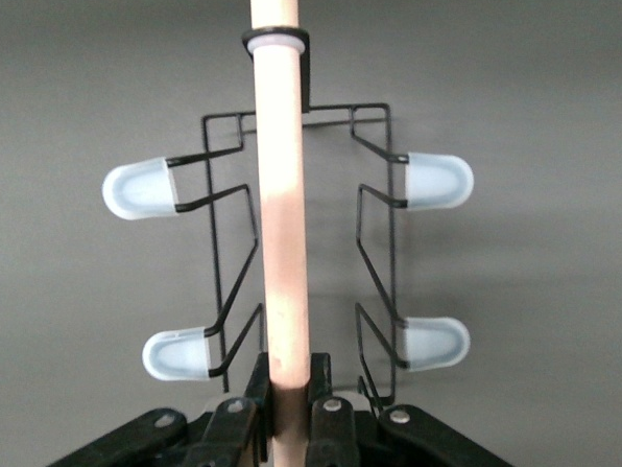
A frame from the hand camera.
distance camera pixel (283, 46)
A: 12.3 cm
B: 6.1 cm
A

Is pixel (325, 460) set back farther from the camera than pixel (268, 466)?
A: No
B: Yes
A

How far does the camera sit from pixel (202, 260)?
A: 71.2 cm
B: 35.8 cm
B

Camera-to-pixel (48, 203) range?
A: 36.4 cm
B: 19.0 cm
A

the camera and pixel (212, 117) more than 20 cm apart?
A: No
B: Yes
B

how far away is pixel (196, 238) from the camera in this shot
A: 60.1 cm
B: 12.5 cm
C: 21.1 cm
D: 35.6 cm
D

